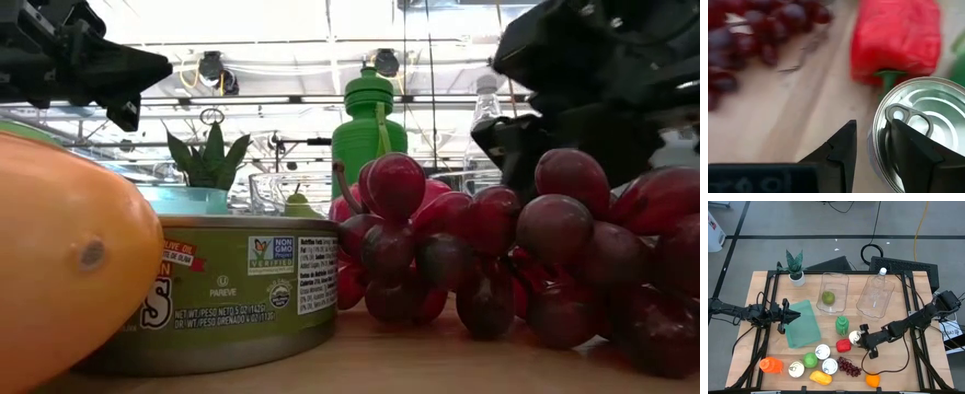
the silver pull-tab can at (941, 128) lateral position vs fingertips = Right by 4 centimetres.
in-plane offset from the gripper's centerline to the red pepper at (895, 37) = Right by 1 centimetre, then up by 5 centimetres.
